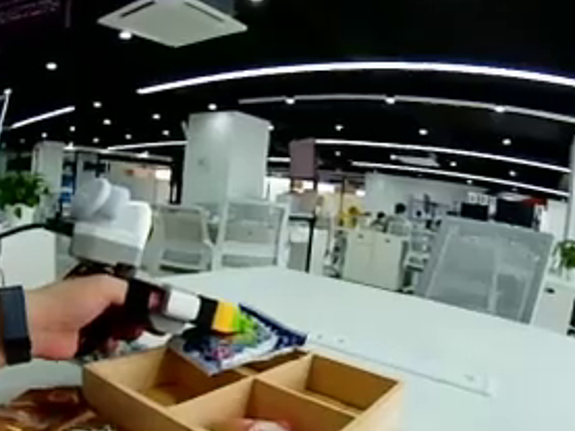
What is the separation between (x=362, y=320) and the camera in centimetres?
78.9

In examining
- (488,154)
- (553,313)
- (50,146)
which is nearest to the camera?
(553,313)

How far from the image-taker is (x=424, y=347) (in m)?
0.651

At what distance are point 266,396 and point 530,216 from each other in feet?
19.975

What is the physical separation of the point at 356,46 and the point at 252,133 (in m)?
1.973

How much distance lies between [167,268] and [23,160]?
3319 mm

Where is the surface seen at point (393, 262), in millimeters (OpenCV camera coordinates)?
(1424, 585, 5740)

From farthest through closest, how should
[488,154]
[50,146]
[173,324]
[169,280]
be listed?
[488,154] > [50,146] > [169,280] > [173,324]

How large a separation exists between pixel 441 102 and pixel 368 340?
199.66 inches

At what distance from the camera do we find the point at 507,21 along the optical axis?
10.147 ft

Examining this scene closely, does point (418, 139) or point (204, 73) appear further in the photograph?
point (418, 139)

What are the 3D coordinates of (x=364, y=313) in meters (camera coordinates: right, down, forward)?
(0.153, 0.189, 0.835)

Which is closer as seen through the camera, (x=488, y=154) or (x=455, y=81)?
(x=455, y=81)

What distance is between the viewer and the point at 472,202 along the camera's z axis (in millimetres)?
5814

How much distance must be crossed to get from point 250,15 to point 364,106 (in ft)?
8.503

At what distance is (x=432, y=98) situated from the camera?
5.098m

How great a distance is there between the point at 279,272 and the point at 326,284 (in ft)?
0.607

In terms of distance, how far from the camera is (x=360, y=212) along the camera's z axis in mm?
5940

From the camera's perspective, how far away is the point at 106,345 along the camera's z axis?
0.369 meters

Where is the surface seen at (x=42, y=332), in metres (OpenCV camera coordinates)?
(-0.203, 0.090, 0.311)

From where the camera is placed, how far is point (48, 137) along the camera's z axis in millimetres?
5475

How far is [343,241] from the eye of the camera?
5.826 m

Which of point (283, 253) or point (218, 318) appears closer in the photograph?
point (218, 318)
